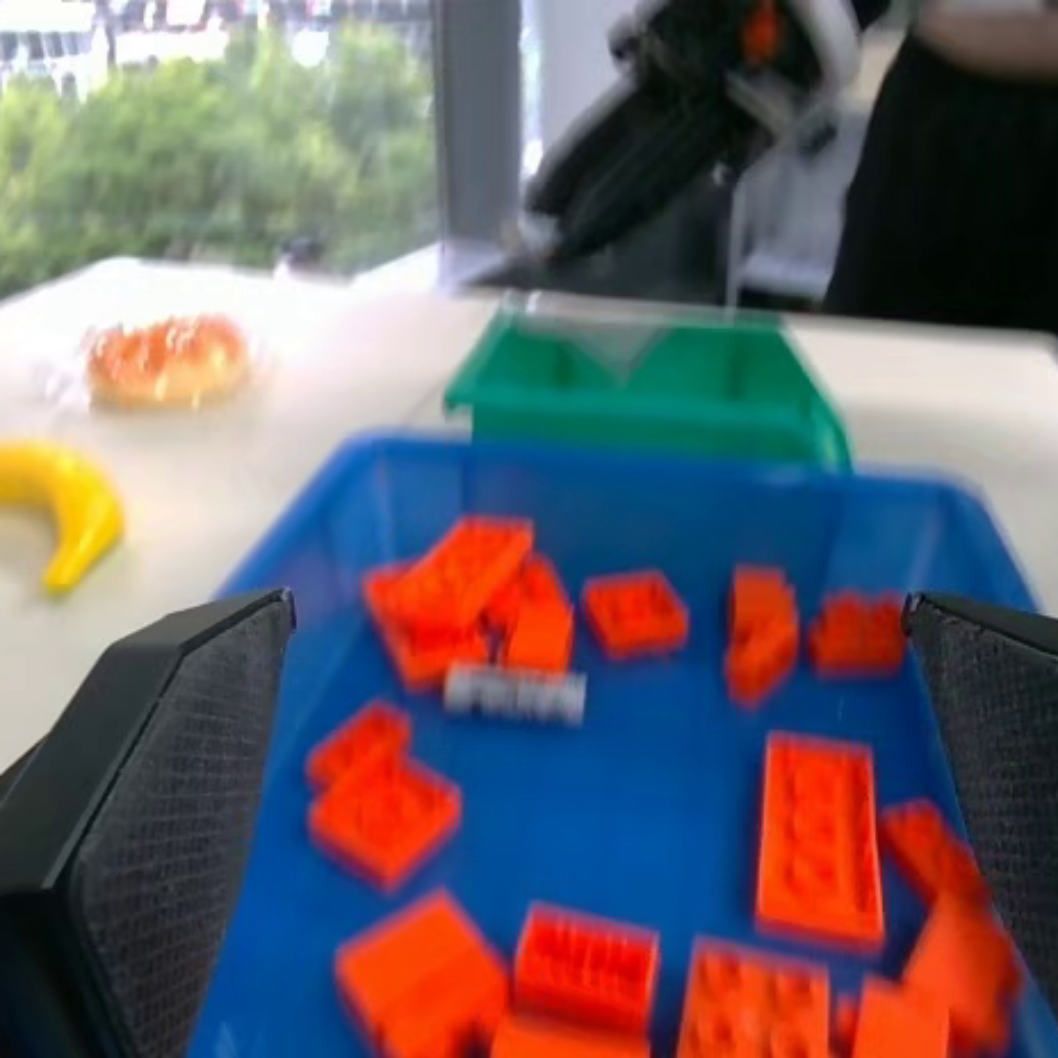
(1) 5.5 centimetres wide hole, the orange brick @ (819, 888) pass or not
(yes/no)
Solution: yes
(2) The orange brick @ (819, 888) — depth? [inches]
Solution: 8.9
